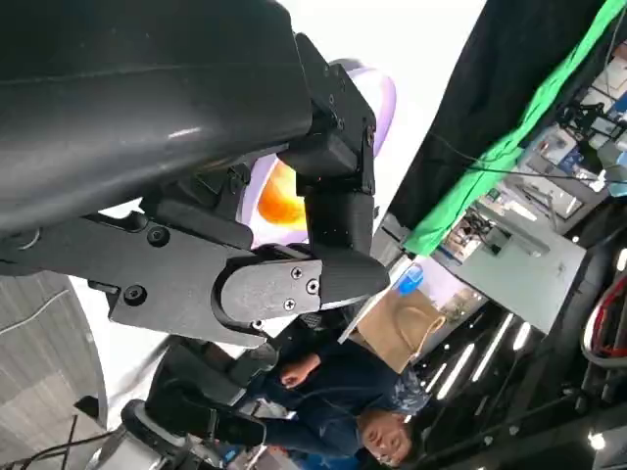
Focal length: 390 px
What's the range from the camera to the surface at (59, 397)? 5.1 ft
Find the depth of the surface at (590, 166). 18.8 ft
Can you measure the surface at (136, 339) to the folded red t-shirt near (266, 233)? I don't see any folded red t-shirt in this image.
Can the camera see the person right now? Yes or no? Yes
